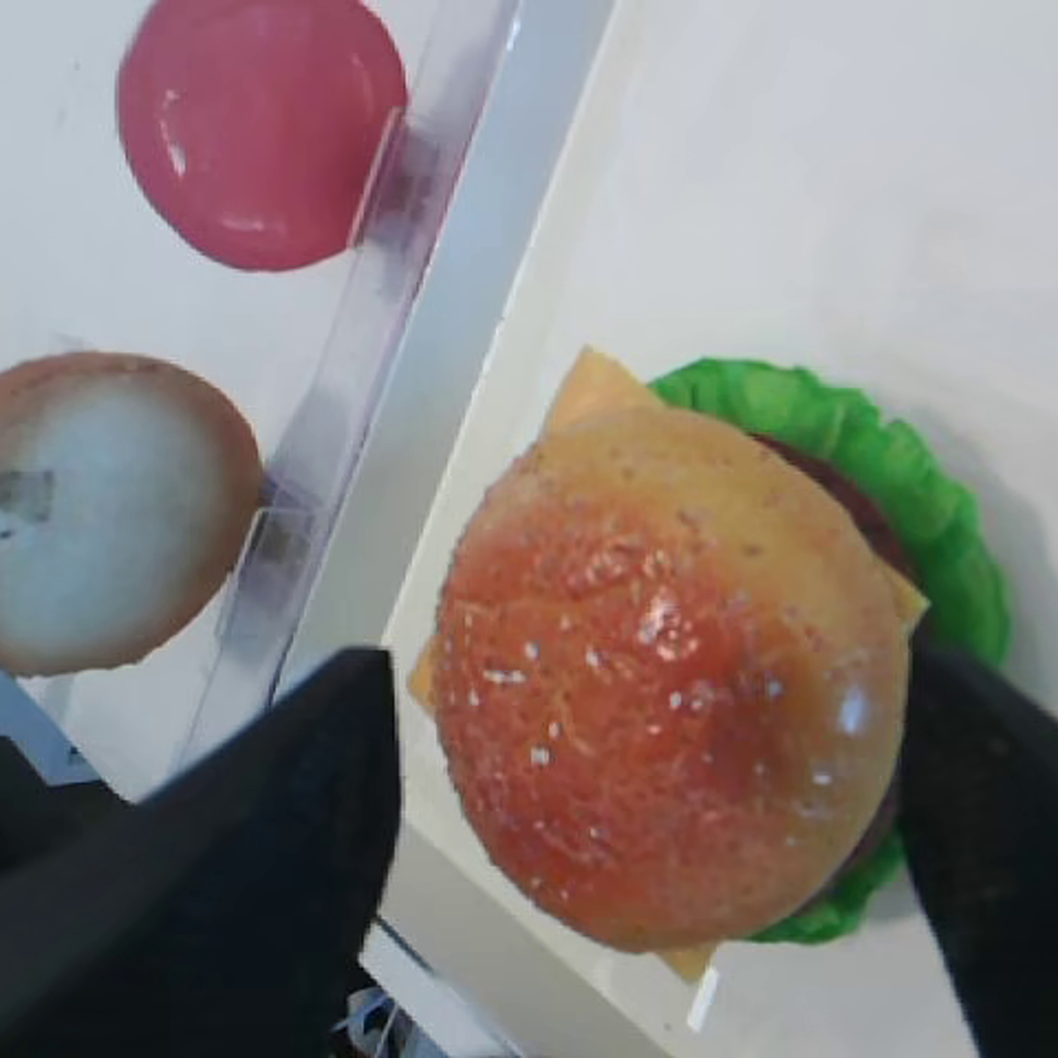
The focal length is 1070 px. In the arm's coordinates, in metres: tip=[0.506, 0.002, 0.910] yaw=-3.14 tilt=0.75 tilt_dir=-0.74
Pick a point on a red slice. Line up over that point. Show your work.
Red slice: at (256, 104)
Where the gripper would land: (666, 713)
Offset right in the image ≈ -0.167 m
Offset up in the image ≈ 0.141 m
Image right, in the arm's axes = (cos(yaw), sin(yaw)) = (cos(-3.14), sin(-3.14)) = (-1.000, -0.002)
Image up, in the arm's axes = (-sin(yaw), cos(yaw)) = (0.002, -1.000)
Move = offset right · image right + offset up · image up = -0.167 · (-1.000, -0.002) + 0.141 · (0.002, -1.000) = (0.167, -0.141) m
New position = tip + move = (0.506, 0.002) + (0.167, -0.141) = (0.673, -0.139) m
Distance to move = √(0.167² + (-0.141)²) = 0.219 m
Lined up already (within 0.02 m)? 0.219 ≥ 0.02, so no
